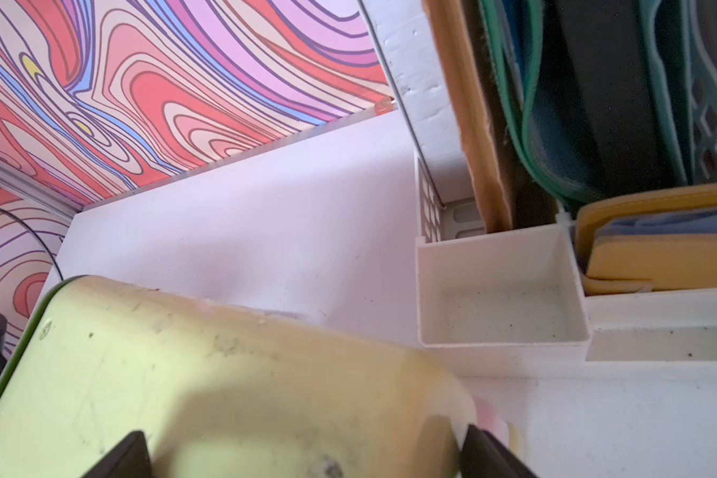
Q1. Which way is the yellow pouch seen at x=632, y=262 from the hand, and how far along each of the hand's axes, in inches? Count right and up and forward as positive.
A1. [6.1, 0.2, 3.6]

Q2. Operator check: the white divided tray seen at x=508, y=318 left or right of TCP?
A2. right

Q3. Robot self-check: advance 4 inches in gripper direction; still short of the white divided tray seen at x=508, y=318? Reply YES or NO.
A3. YES

